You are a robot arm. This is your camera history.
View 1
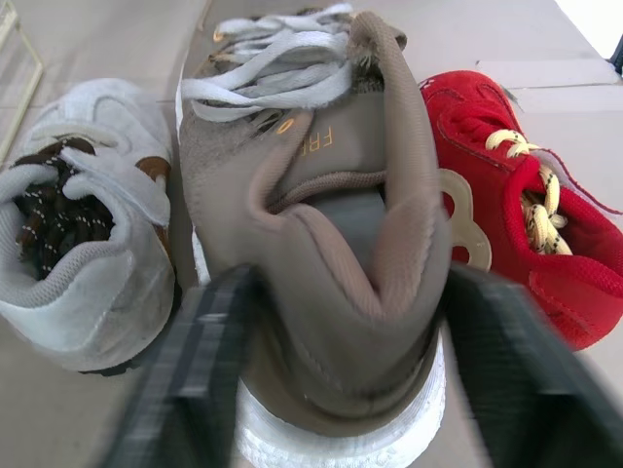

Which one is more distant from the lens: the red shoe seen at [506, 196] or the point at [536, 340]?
red shoe seen at [506, 196]

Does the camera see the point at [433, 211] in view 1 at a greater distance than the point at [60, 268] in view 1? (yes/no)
no

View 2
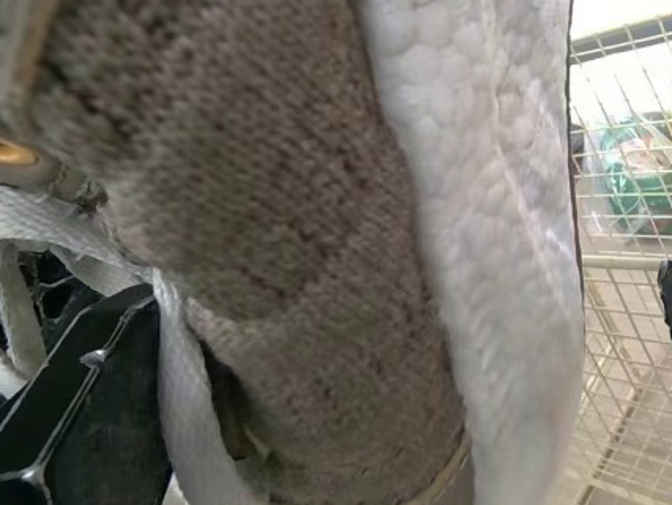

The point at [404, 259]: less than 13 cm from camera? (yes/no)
yes

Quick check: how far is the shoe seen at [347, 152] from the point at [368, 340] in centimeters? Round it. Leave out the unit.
2

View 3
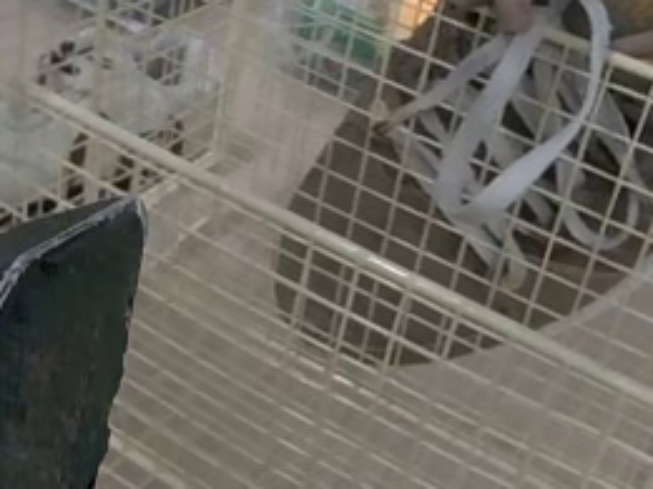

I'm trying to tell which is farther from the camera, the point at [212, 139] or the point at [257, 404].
point at [212, 139]

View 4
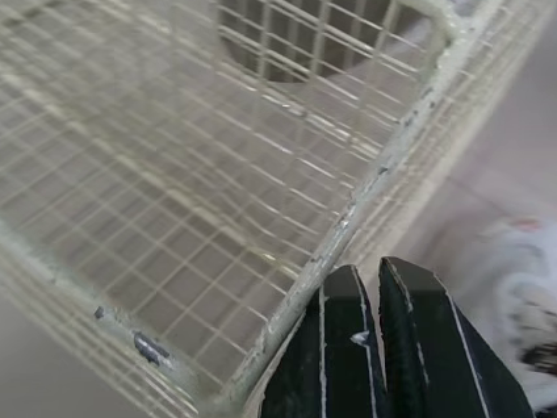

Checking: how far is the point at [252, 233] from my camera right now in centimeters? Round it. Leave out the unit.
23

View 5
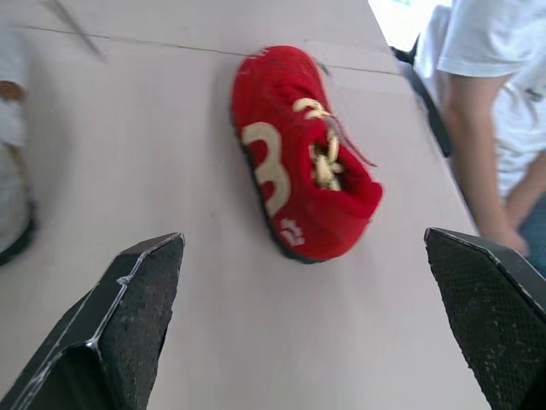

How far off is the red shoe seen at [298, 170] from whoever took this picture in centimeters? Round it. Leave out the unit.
18

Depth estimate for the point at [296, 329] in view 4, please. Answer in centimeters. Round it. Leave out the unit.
8

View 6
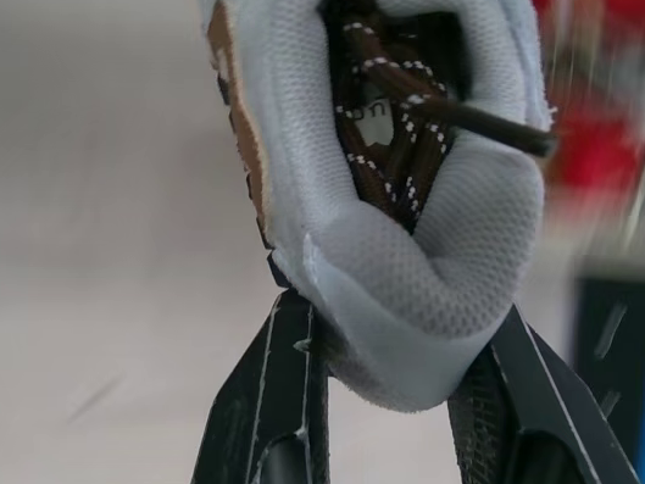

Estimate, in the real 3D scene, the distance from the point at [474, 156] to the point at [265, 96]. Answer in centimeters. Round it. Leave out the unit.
3

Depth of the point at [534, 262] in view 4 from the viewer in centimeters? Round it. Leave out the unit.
19

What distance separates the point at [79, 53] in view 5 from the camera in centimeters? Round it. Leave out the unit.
22

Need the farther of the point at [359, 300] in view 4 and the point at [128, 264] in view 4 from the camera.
point at [128, 264] in view 4

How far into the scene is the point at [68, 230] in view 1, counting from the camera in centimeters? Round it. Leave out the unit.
13

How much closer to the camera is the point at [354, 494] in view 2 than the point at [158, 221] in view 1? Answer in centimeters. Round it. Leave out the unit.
5

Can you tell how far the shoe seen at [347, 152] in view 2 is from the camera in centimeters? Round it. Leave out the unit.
6

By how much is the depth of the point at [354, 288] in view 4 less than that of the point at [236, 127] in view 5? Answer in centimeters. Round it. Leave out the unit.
15

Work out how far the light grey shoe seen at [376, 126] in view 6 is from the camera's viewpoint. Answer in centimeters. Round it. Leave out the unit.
7

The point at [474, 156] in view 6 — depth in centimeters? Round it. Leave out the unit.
6

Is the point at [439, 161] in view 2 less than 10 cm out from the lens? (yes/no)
yes

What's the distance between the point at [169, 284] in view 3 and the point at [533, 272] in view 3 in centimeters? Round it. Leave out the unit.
17

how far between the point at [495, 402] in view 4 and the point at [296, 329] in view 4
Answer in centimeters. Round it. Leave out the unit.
3

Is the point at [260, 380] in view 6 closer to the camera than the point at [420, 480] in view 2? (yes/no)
yes

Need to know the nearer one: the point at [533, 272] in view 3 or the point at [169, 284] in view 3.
point at [533, 272] in view 3

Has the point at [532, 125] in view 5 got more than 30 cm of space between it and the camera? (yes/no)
yes

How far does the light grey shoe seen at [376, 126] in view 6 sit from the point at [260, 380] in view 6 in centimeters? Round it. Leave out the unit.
4

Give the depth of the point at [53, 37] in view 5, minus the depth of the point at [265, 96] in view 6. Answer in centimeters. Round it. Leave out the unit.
15

